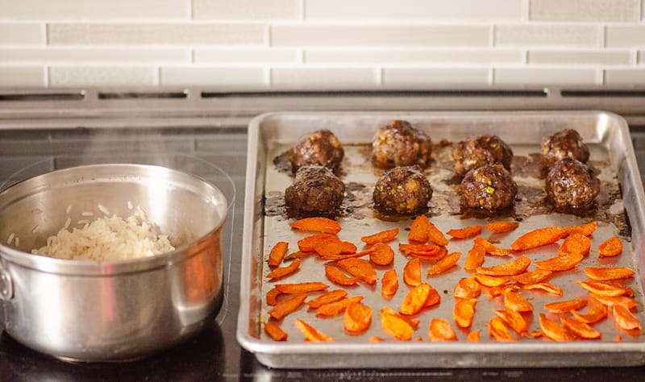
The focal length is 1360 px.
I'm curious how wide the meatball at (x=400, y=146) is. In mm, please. It measures about 57 millimetres.
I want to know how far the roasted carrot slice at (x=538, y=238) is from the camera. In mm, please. Approximately 1176 millimetres.
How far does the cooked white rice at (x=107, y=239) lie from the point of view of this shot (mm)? The camera is 1090 millimetres from the cooked white rice at (x=107, y=239).
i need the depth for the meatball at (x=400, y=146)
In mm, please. Roughly 1301 millimetres from the viewpoint.
